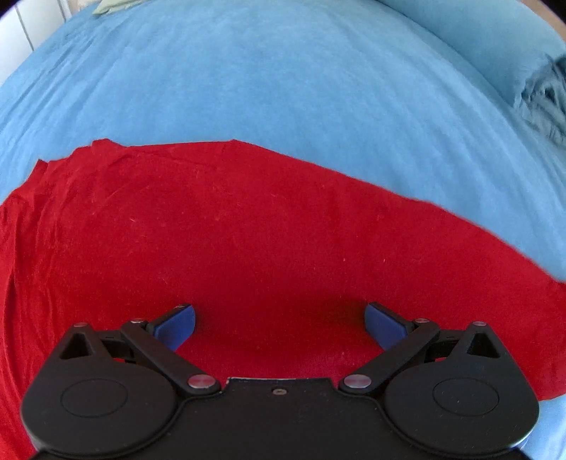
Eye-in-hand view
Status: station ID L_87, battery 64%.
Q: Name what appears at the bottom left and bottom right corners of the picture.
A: Black gripper fingers
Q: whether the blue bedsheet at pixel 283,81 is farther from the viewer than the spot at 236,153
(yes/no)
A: yes
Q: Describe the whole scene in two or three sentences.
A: A piece of red fabric, likely a garment, lies spread across a rumpled light blue cloth surface that looks like a bed. Two black gripper fingers with blue inner tips reach in from the bottom edge of the view.
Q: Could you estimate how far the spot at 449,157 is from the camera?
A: approx. 6.7 in
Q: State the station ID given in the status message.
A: The station ID is L_87.
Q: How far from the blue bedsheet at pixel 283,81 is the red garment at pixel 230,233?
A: approx. 5.9 in
